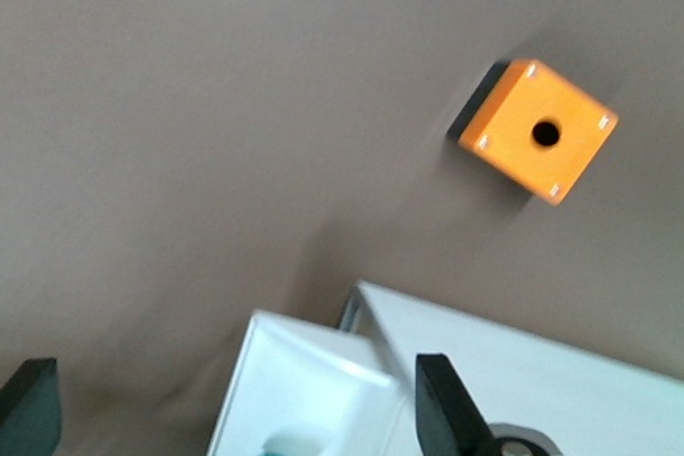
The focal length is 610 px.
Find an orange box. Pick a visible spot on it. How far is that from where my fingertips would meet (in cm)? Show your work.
Where the fingertips would meet: pixel (236, 367), depth ~ 16.4 cm
Orange box: pixel (535, 127), depth ~ 42.8 cm
Ahead = object depth - fingertip depth = 42.8 - 16.4 = 26.4 cm
Right of the fingertips ~ 19.4 cm
Down from the fingertips ~ -7.3 cm
Straight-line distance = sqrt(ahead**2 + right**2 + down**2) = sqrt(26.4**2 + 19.4**2 + (-7.3)**2) = 33.6 cm
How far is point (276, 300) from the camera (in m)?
0.498
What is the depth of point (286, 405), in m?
0.419
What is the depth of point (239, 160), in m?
0.479
